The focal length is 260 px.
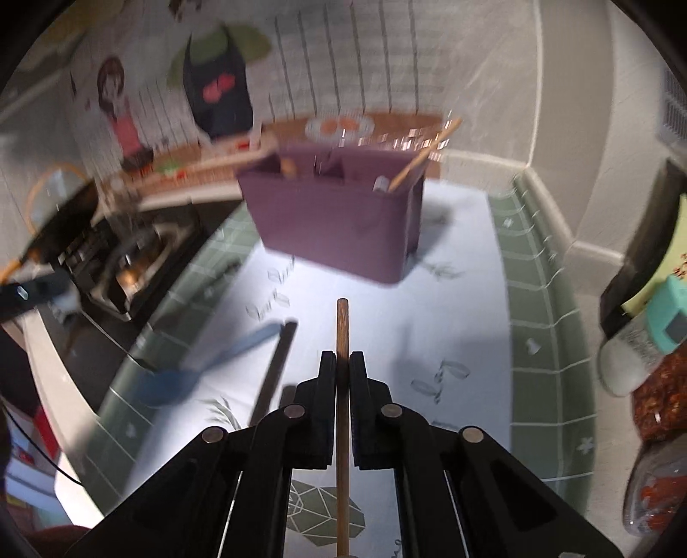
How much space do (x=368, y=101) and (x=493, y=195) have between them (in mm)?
247

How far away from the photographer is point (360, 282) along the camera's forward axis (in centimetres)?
26.7

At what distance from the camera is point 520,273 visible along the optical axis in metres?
0.243

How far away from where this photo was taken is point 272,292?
0.274 metres

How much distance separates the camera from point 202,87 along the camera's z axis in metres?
0.344

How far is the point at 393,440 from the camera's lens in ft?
0.233

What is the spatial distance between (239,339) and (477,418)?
0.720 feet

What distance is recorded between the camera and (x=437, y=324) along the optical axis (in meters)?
0.223

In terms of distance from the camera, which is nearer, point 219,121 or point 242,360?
point 242,360

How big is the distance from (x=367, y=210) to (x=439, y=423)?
17.1 centimetres

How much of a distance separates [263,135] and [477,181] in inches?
15.15

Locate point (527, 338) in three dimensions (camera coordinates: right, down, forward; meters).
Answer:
(0.169, 0.042, 0.196)

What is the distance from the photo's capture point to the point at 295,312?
9.95 inches

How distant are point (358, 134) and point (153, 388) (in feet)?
1.470

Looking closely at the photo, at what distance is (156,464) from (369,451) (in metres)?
0.223

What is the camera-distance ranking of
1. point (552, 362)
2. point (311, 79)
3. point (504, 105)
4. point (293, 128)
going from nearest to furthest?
point (552, 362), point (504, 105), point (311, 79), point (293, 128)

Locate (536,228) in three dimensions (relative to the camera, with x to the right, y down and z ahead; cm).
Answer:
(24.1, -7.8, 25.6)

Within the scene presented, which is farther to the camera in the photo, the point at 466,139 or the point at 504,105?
the point at 466,139

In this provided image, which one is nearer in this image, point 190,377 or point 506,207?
point 190,377

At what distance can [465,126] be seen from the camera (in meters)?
0.307

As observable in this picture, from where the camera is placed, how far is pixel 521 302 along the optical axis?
22.1 centimetres

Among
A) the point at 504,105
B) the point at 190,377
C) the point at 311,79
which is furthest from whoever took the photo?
the point at 311,79

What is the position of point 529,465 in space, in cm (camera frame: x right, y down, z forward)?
(13.7, 12.7, 12.5)
